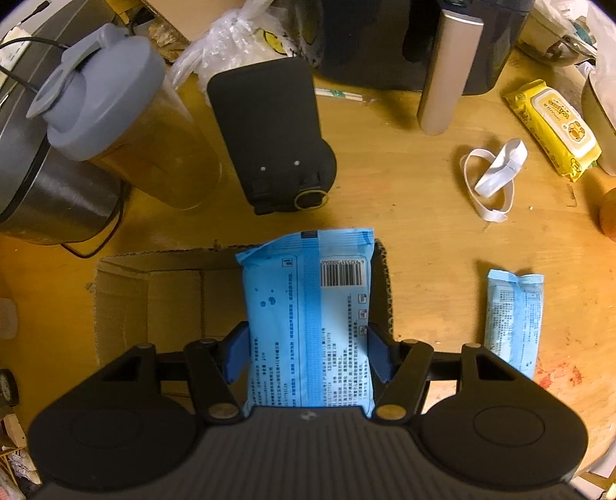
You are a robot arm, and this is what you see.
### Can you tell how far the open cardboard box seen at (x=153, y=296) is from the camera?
about 26.0 cm

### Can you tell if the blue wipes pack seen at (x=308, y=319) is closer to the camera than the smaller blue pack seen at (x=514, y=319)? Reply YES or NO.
YES

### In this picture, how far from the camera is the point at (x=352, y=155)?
about 27.0 cm

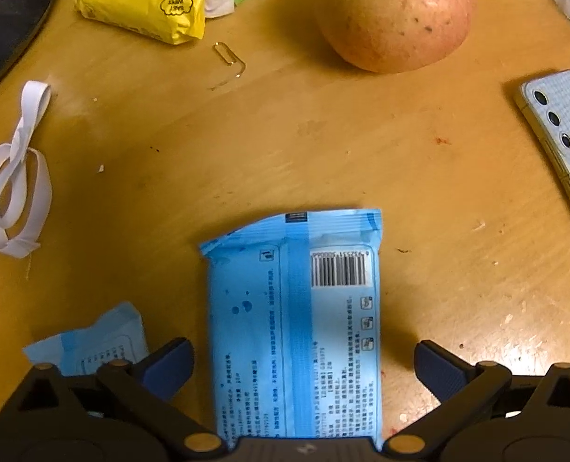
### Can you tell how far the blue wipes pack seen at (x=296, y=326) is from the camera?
about 13.5 cm

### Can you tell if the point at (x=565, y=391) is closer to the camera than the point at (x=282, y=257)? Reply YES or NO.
YES

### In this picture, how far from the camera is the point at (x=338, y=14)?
about 12.9 cm

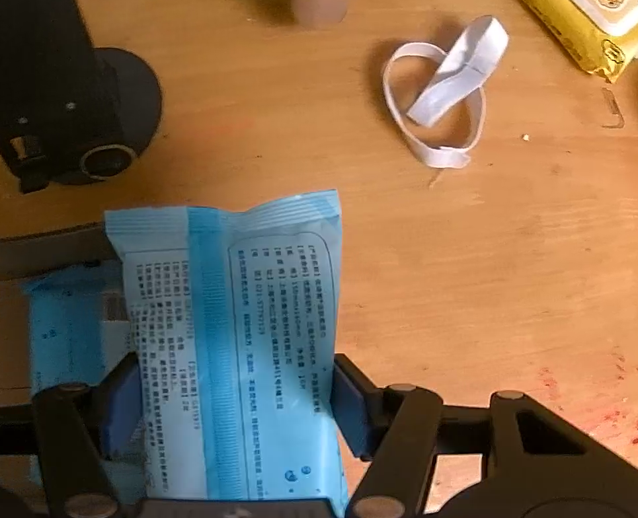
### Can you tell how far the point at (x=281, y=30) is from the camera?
about 28.2 cm

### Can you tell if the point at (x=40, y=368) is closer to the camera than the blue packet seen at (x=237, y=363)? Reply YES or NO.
NO

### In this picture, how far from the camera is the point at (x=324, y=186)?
about 26.9 cm

